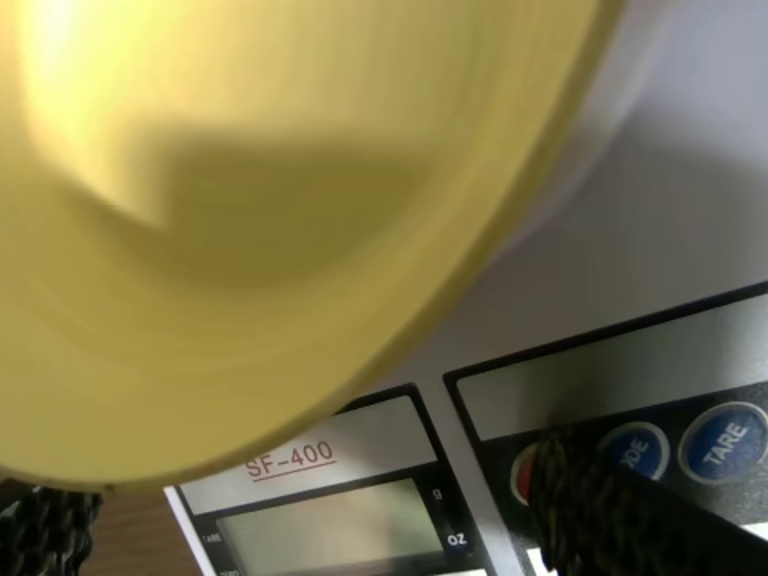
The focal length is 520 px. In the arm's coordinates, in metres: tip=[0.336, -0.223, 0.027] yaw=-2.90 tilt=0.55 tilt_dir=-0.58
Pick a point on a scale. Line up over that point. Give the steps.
Scale: at (690, 240)
Going straight down, the gripper lands at: (337, 443)
Offset right in the image ≈ 0.060 m
Offset up in the image ≈ 0.043 m
Image right, in the arm's axes = (cos(yaw), sin(yaw)) = (cos(-2.90), sin(-2.90)) = (-0.971, -0.239)
Image up, in the arm's axes = (-sin(yaw), cos(yaw)) = (0.239, -0.971)
Move = offset right × image right + offset up × image up = 0.060 × (-0.971, -0.239) + 0.043 × (0.239, -0.971) = (-0.048, -0.056) m
Goal = tip + move = (0.336, -0.223) + (-0.048, -0.056) = (0.288, -0.279) m
Distance to move = √((-0.048)² + (-0.056)²) = 0.074 m
Lined up already (within 0.02 m)? 0.074 ≥ 0.02, so no
